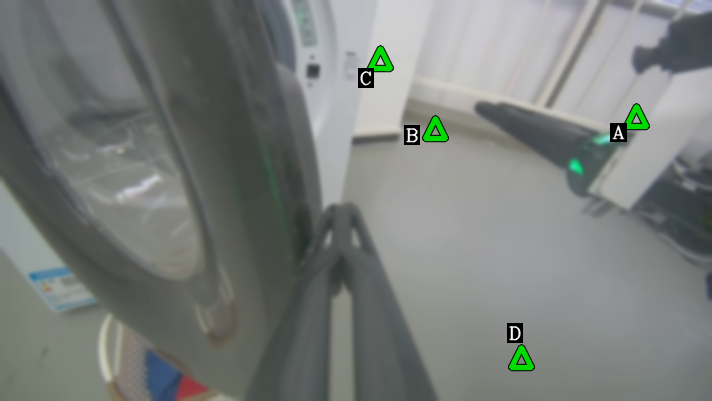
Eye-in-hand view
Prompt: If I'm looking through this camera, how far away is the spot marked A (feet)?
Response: 4.7 ft

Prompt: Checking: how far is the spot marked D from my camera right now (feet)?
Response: 2.0 ft

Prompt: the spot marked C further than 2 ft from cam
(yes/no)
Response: Yes

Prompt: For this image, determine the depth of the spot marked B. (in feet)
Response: 5.8 ft

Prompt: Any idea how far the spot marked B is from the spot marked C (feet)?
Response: 2.4 ft

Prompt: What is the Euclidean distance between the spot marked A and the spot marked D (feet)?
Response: 5.3 ft

